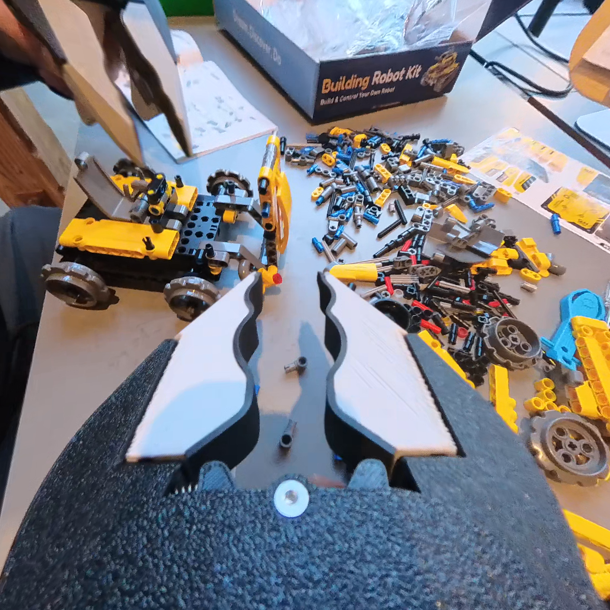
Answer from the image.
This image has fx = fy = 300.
What's the distance from my viewpoint to pixel column 24, row 567?
approx. 45 mm
closer one? pixel column 185, row 358 / the white instruction booklet located at column 215, row 112
pixel column 185, row 358
Quick one: depth of pixel column 150, row 502?
approx. 53 mm
Answer this for the image: pixel column 567, row 288 closer to the camera than pixel column 452, row 15? True or false?
true
pixel column 474, row 298 or pixel column 283, row 496 nearer to camera
pixel column 283, row 496
Judging from the image, how far is the white instruction booklet located at column 215, row 112 from pixel column 452, row 15?
approx. 276 mm
what is distance between pixel column 567, row 288 and pixel column 150, row 502
approx. 325 mm
